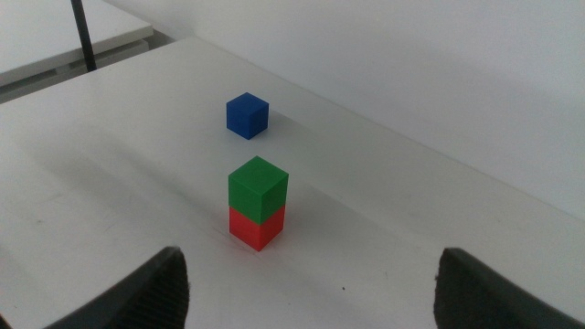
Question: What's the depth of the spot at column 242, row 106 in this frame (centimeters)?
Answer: Around 67.4 cm.

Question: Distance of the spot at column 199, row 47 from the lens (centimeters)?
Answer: Around 94.3 cm.

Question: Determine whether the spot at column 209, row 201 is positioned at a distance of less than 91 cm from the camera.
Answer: Yes.

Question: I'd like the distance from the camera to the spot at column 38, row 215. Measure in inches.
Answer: Around 20.7 in.

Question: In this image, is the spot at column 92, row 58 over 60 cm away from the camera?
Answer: Yes.

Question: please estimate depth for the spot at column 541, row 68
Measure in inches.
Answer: Around 22.5 in.

